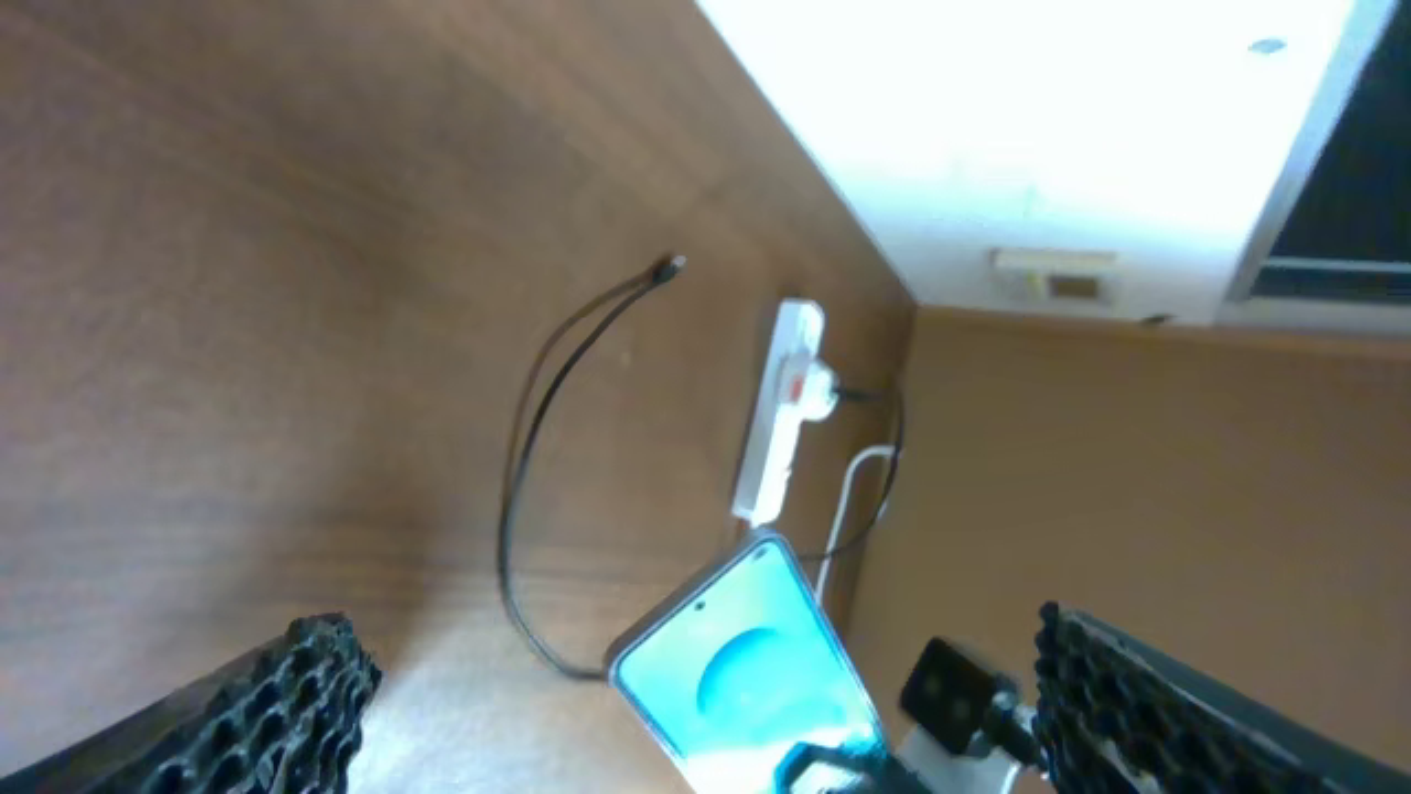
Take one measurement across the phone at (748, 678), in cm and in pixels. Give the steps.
Actual size ≈ 7.5 cm
Edges: (650, 731), (835, 633)
Apparent size = √((835 − 650)² + (731 − 633)²) = 209 px
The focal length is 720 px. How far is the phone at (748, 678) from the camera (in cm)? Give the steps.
Distance = focal length × actual size ÷ apparent size = 720 × 7.5 ÷ 209 = 25.8 cm
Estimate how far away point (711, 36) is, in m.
0.517
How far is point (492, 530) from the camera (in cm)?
40.8
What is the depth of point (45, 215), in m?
0.226
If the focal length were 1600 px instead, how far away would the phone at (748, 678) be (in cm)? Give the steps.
Distance = focal length × actual size ÷ apparent size = 1600 × 7.5 ÷ 209 = 57.4 cm
